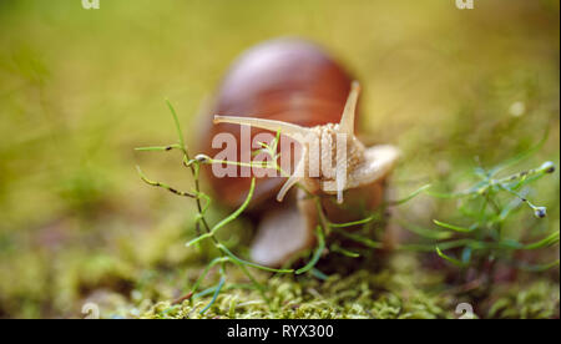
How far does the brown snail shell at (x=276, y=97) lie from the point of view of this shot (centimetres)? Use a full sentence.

The distance from the camera to the brown snail shell at (x=276, y=97) is 14.3 cm.

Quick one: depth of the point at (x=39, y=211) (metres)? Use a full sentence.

The camera is separated from the point at (x=39, y=211) by 0.171 m.

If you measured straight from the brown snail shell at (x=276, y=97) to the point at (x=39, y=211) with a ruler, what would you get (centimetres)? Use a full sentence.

The estimated distance from the point at (x=39, y=211) to the brown snail shell at (x=276, y=97) is 7.5 cm.

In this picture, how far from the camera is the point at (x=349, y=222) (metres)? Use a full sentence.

Along the camera's viewing axis, the point at (x=349, y=222) is 0.123 m out.

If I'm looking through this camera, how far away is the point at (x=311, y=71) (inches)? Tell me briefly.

The depth of the point at (x=311, y=71) is 6.0 in.

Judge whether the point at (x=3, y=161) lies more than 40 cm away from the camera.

No

